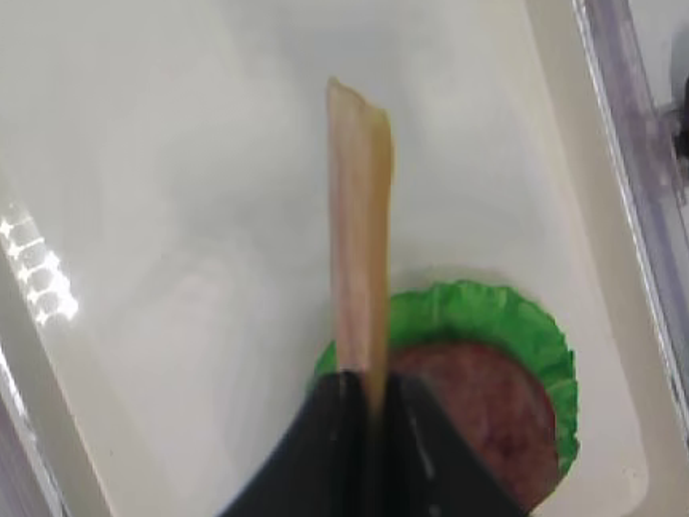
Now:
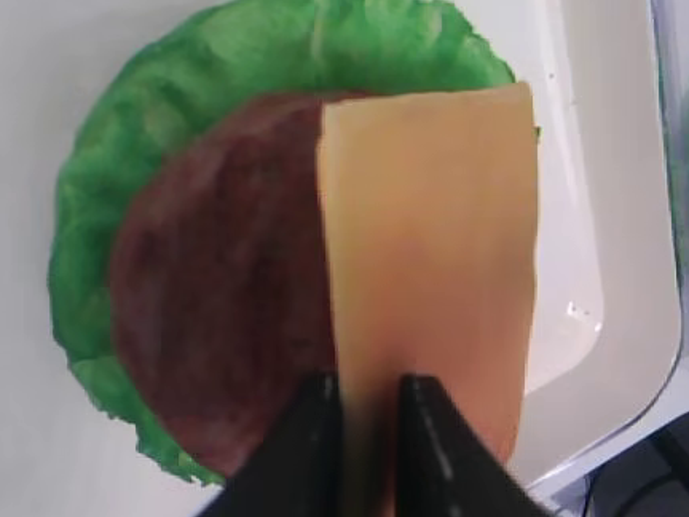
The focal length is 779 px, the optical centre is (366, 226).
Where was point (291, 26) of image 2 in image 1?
[420, 308]
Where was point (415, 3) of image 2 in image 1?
[489, 289]
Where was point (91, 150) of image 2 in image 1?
[320, 368]
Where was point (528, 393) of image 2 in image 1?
out of view
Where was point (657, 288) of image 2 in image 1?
[679, 462]
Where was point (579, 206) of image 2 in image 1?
[624, 401]
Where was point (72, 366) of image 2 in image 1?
hidden
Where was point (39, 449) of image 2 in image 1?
out of view
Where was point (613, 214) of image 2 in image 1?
[646, 408]
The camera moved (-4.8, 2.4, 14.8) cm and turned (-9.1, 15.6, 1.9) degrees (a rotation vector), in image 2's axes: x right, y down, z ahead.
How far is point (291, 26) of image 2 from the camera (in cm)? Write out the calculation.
Same point in image 1: (420, 308)
Lens distortion: small
Without the rotation = (420, 308) rotated by (9.1, -15.6, -1.9) degrees = (206, 185)
Shift in y = 185 − 26 = 159 px
Pixels from centre = 185 − 226 = -41 px
Depth = (focal length × move down − pixels from centre × move ahead) ÷ shift = (779 × 2.4 − (-41) × 14.8) ÷ 159 = (1869.6 − (-606.8)) ÷ 159 = 2476.4 ÷ 159 = 15.6 cm
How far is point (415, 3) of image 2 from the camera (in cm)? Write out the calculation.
Same point in image 1: (489, 289)
Lens distortion: small
Without the rotation = (489, 289) rotated by (9.1, -15.6, -1.9) degrees = (275, 164)
Shift in y = 164 − 3 = 161 px
Pixels from centre = 164 − 226 = -62 px
Depth = (focal length × move down − pixels from centre × move ahead) ÷ shift = (779 × 2.4 − (-62) × 14.8) ÷ 161 = (1869.6 − (-917.6)) ÷ 161 = 2787.2 ÷ 161 = 17.3 cm
